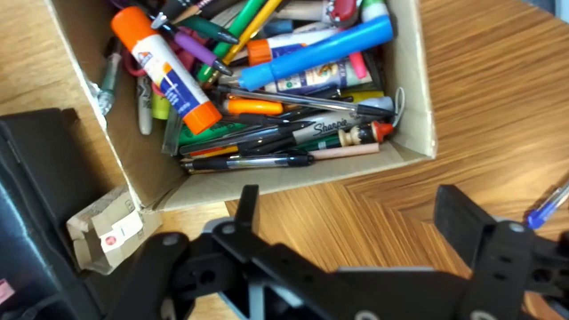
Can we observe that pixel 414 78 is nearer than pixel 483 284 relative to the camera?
No

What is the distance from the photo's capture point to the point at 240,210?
5.16 inches

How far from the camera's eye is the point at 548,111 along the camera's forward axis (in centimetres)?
29.9

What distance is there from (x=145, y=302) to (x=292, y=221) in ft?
0.942

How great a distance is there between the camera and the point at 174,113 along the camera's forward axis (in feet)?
0.969

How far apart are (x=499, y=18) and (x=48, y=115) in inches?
17.08

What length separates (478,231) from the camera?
0.411 ft

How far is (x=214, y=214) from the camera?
38.0 cm

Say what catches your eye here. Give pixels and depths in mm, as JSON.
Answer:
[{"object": "purple pen", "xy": [195, 46], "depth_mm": 262}]

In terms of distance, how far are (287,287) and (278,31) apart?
0.243 meters

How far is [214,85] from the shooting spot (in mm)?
285

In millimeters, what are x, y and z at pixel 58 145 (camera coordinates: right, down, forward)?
(-232, -17, 330)

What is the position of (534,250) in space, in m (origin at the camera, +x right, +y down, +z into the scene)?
(0.081, 0.029, 0.107)

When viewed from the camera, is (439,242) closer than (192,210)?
Yes

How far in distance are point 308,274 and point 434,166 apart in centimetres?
28.3

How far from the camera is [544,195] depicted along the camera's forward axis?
0.323m

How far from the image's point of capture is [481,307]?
0.234ft

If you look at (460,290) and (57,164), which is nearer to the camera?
(460,290)
